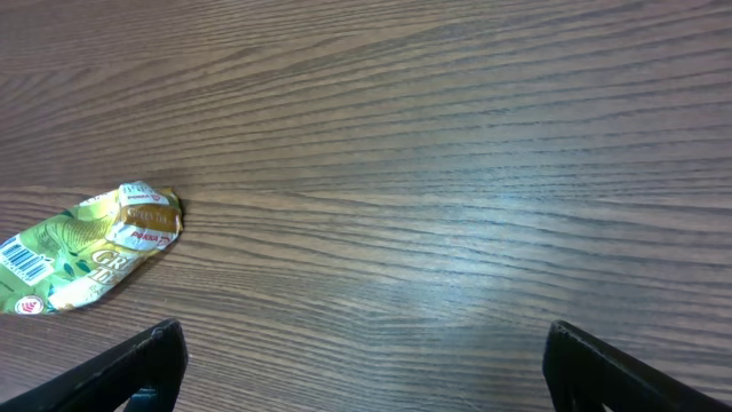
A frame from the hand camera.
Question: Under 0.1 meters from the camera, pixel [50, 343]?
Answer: Nope.

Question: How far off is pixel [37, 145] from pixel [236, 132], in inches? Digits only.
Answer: 8.9

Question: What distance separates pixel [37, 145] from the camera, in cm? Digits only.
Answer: 35.5

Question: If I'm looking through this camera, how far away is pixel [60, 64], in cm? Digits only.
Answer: 37.2

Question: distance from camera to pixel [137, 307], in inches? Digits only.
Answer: 10.9

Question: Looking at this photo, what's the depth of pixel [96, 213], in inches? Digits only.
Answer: 10.2

